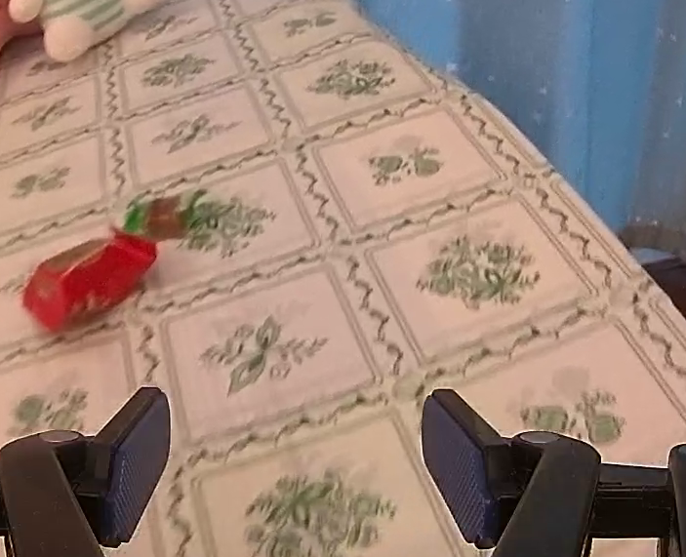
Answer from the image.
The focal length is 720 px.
**The small green-wrapped candy near column 164, row 217: more than 70 centimeters from the lens or not? Return a boolean.**
false

**Looking at this photo, is the point at column 399, row 469 or the point at column 375, row 291 farther from where the picture was taken?**
the point at column 375, row 291

**Not the pixel distance, the real one: how far is the point at column 392, row 235 from the small green-wrapped candy near column 164, row 217? Round it.**
12 centimeters

**Which is the closer of the two, the red snack packet near column 94, row 282 or the point at column 156, row 535?**
the point at column 156, row 535

